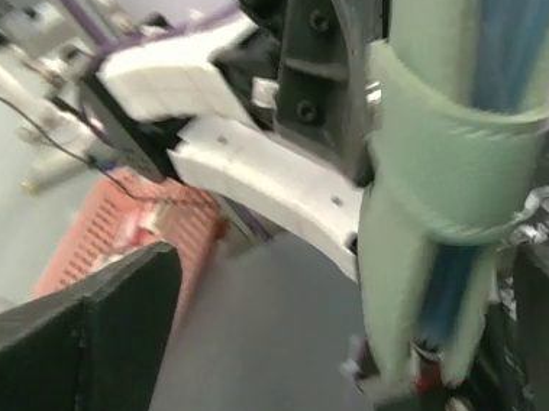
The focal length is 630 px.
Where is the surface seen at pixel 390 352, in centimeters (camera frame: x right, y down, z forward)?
(2.3, 3.0, 12.5)

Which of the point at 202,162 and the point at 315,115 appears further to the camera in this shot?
the point at 202,162

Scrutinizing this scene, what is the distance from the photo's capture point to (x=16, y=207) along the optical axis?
9.402 ft

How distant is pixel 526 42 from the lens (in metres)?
0.083

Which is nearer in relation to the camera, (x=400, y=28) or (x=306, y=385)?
(x=400, y=28)

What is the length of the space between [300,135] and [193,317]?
0.631 m

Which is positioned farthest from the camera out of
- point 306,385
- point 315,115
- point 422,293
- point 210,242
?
point 210,242

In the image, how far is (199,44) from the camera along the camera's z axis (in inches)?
16.62

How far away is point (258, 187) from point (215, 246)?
1.330 ft

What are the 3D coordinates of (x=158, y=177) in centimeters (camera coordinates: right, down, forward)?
(-10.0, -2.5, 57.8)

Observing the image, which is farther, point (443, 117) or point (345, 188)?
point (345, 188)

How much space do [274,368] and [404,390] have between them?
0.538 feet

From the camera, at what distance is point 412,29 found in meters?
0.094

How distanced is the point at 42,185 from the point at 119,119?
97.8cm

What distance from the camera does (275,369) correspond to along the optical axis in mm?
654

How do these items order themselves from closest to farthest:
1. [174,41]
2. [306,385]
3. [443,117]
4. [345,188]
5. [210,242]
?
1. [443,117]
2. [174,41]
3. [345,188]
4. [306,385]
5. [210,242]

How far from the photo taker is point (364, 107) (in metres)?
0.157

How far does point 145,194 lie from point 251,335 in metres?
0.359

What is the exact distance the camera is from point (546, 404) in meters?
0.119

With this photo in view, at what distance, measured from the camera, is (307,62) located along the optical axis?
20.6cm

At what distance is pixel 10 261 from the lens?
8.984 feet

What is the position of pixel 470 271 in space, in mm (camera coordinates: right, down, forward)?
(36, 12, 113)

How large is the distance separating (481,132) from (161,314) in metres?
0.084
